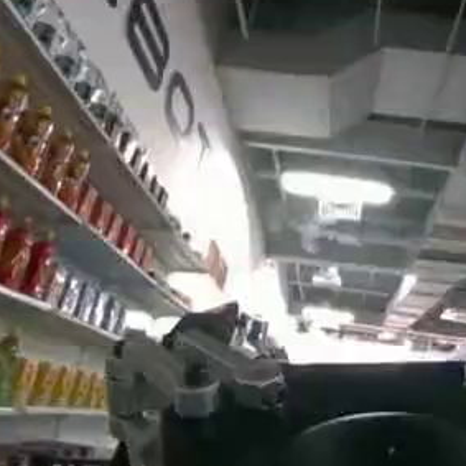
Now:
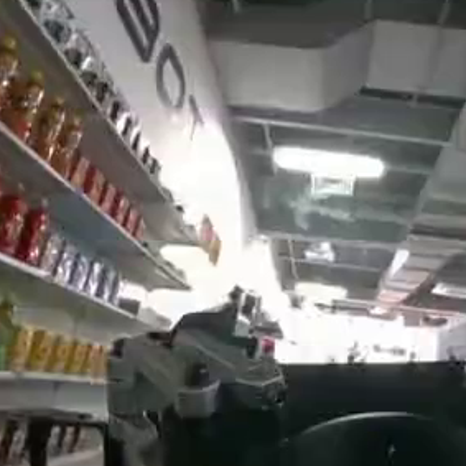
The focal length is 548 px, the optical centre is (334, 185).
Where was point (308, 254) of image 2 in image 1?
[316, 278]
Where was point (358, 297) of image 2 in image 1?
[365, 321]
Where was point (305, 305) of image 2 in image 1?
[312, 329]
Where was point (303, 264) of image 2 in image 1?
[311, 288]
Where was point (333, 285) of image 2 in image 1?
[340, 310]
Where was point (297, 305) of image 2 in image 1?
[304, 329]
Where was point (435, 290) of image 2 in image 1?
[444, 315]
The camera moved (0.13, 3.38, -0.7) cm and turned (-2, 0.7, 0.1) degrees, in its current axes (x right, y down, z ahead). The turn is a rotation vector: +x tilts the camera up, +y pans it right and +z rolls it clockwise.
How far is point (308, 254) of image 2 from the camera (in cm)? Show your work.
Match in image 1: (316, 278)
Lens distortion: small
Corrected for the turn = (316, 278) rotated by (2, -0.7, -0.1) degrees = (310, 259)
Parallax in y = 259 − 254 = 5 px, too small to triangulate
Depth ≈ 436.7 cm
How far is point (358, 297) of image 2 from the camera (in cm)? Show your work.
Match in image 1: (365, 321)
Lens distortion: small
Corrected for the turn = (365, 321) rotated by (2, -0.7, -0.1) degrees = (358, 301)
Parallax in y = 301 − 297 = 4 px, too small to triangulate
Depth ≈ 423.8 cm
